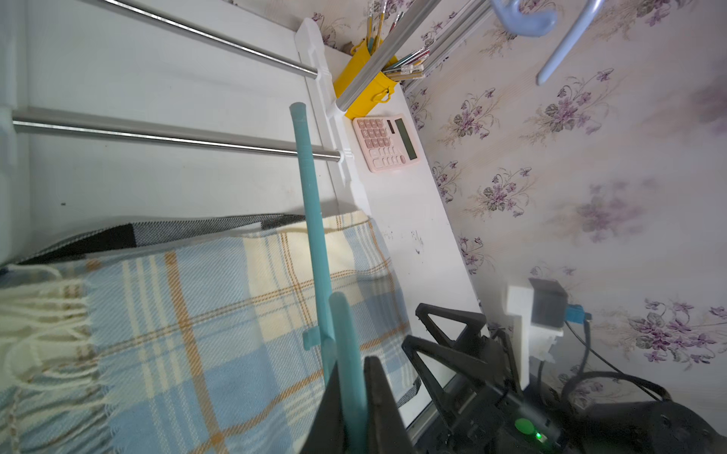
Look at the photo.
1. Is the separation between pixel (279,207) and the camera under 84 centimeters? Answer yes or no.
yes
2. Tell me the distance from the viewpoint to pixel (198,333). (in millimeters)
243
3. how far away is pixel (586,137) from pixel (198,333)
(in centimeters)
75
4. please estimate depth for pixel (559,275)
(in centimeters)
59
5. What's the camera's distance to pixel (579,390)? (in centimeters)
59
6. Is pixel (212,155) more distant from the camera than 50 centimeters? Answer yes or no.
no
